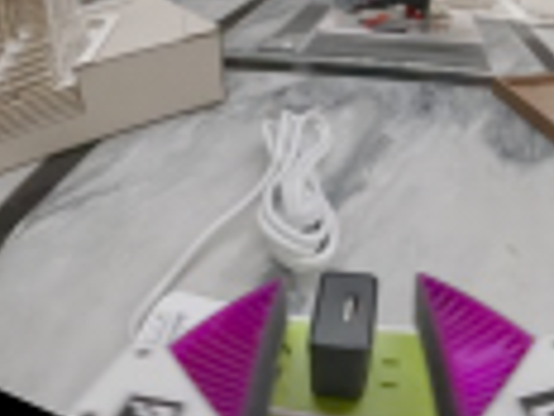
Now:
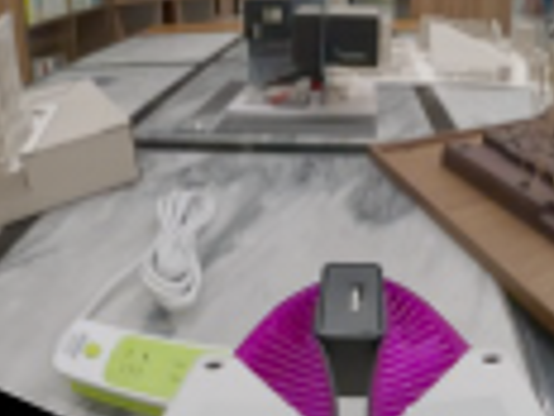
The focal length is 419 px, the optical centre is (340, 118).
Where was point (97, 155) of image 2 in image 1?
[176, 69]
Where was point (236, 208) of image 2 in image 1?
[355, 137]
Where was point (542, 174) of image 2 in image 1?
out of view
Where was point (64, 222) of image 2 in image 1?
[128, 151]
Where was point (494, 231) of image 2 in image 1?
out of view
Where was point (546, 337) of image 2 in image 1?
out of view
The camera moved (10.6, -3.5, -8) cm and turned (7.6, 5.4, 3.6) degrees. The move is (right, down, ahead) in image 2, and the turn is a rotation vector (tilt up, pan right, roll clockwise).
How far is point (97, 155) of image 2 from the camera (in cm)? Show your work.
In image 1: (176, 69)
Lens distortion: too large to triangulate
Depth by eye: about 49.4 cm
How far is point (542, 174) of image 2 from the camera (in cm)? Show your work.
In image 1: out of view, so can't triangulate
Depth by eye: about 49.5 cm
